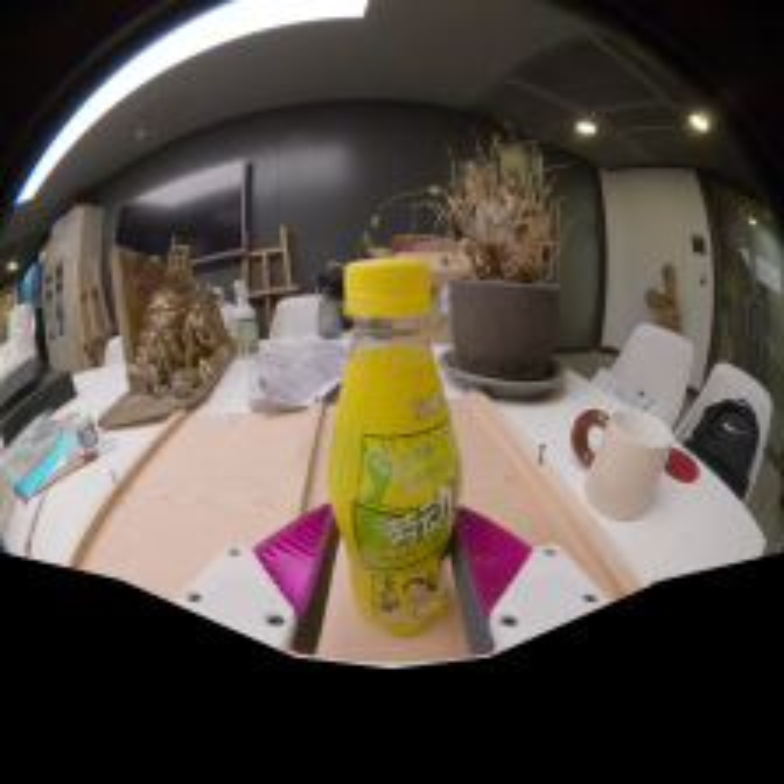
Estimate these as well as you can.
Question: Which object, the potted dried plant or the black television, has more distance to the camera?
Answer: The black television.

